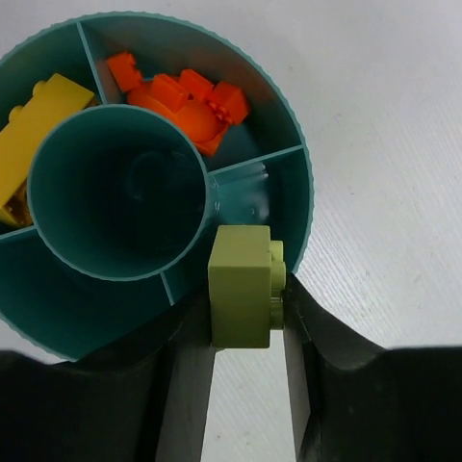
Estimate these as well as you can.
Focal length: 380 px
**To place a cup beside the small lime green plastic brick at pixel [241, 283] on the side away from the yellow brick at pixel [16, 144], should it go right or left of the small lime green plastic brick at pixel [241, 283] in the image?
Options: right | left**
right

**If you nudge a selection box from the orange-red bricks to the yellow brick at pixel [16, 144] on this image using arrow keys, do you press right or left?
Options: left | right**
left

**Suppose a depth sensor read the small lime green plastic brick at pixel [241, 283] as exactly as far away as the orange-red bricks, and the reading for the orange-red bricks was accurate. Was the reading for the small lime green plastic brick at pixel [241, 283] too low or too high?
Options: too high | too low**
too high

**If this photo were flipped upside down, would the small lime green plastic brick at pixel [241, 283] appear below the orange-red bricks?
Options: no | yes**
no

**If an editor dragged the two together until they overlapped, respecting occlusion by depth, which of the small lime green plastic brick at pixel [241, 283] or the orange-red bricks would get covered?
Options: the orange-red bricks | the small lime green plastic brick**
the orange-red bricks

